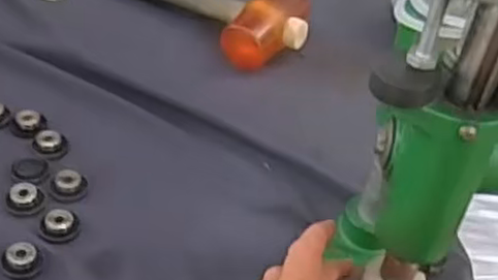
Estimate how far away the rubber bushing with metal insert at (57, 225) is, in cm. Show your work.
Edges: (39, 224), (80, 224)
Physical size ~ 3.2 cm
Size in the image = 80 - 39 = 41 px
Focal length ~ 700 px
Distance = focal length * physical size / size in the image = 700 * 3.2 / 41 = 54.6 cm
